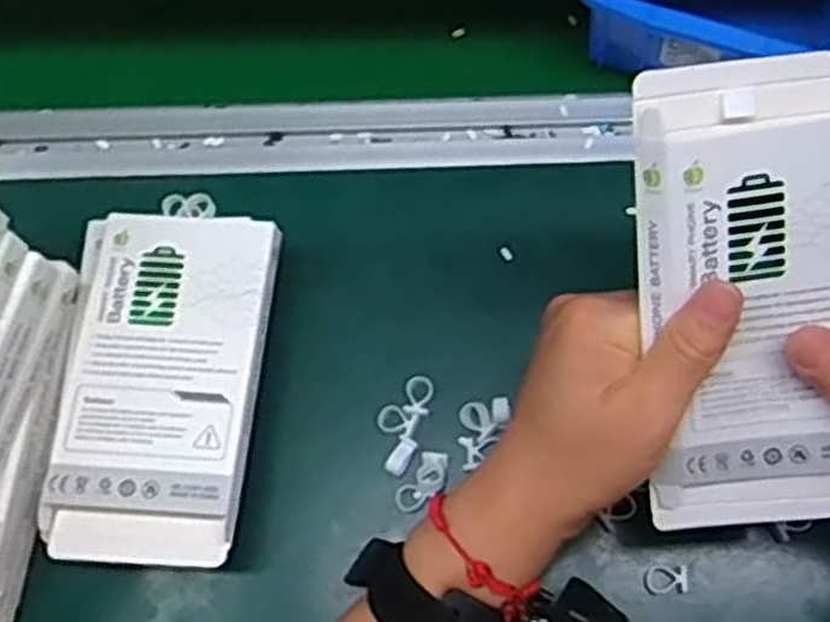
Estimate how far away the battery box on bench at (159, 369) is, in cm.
40.7
